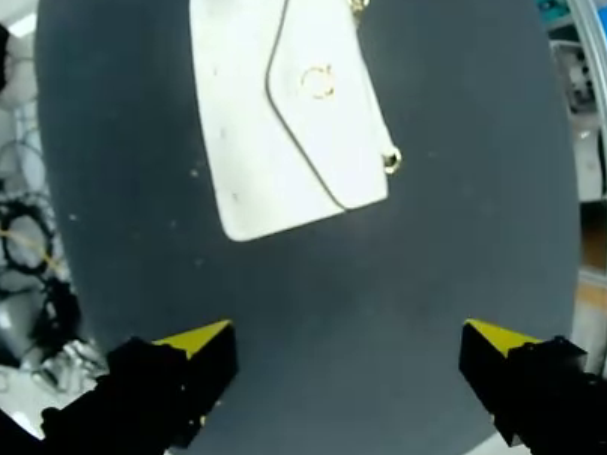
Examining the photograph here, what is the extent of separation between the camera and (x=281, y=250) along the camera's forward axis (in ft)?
0.92

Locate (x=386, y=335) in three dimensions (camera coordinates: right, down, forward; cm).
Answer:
(8.7, 11.8, 32.1)

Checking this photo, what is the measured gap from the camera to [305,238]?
0.28 m

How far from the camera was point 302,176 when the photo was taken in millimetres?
224

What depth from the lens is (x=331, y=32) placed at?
0.21 metres

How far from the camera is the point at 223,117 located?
207 millimetres

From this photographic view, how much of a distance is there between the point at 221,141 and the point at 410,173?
0.19 m

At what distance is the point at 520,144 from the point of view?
1.102 feet

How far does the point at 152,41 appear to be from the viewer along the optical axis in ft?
0.74

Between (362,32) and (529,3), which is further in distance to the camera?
(529,3)

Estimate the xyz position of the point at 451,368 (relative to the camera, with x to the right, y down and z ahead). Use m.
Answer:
(0.187, 0.190, 0.357)

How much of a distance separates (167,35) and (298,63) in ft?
0.43

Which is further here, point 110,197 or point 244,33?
point 110,197

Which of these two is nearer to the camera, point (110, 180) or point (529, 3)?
point (110, 180)

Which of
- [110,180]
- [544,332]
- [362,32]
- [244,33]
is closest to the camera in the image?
[244,33]

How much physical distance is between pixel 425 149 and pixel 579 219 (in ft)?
1.20

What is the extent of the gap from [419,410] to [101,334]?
0.39 m

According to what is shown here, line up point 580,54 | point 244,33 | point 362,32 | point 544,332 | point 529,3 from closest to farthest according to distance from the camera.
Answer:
1. point 244,33
2. point 362,32
3. point 529,3
4. point 544,332
5. point 580,54

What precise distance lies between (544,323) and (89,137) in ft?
2.17

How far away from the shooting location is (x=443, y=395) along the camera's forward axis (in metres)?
0.36

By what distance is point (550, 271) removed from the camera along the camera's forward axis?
15.29 inches

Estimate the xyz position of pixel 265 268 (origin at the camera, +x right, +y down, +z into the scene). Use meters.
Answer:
(-0.034, 0.036, 0.279)

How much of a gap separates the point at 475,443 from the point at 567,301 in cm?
31.1
